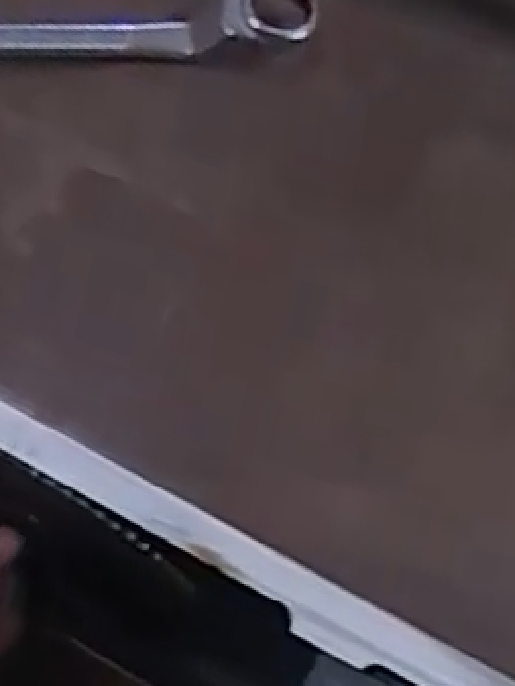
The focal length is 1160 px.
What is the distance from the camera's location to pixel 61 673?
839mm

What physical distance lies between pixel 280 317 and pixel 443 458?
109 mm

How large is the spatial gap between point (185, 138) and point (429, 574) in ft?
0.89

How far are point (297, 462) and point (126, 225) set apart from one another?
161 millimetres

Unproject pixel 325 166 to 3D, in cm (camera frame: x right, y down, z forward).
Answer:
(3.7, -9.8, 64.6)

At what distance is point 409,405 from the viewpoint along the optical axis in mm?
596

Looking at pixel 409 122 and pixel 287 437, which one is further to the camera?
pixel 409 122

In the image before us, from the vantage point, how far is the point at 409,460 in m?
0.59

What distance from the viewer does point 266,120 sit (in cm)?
65.7

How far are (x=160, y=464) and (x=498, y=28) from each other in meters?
0.34

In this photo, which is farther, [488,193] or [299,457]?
[488,193]

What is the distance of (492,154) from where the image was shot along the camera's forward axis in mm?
675

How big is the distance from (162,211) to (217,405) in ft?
0.38

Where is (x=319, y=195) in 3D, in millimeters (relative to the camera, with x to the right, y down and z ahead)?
(34, -81, 639)

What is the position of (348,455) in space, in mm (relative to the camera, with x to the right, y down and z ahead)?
(45, 55, 588)

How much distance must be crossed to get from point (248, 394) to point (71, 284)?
0.366 ft

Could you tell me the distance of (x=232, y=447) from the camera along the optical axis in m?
0.59

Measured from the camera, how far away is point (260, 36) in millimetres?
656

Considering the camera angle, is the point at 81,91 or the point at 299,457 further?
the point at 81,91

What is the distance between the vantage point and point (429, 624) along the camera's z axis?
0.57 m

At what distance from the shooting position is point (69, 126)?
2.144 ft
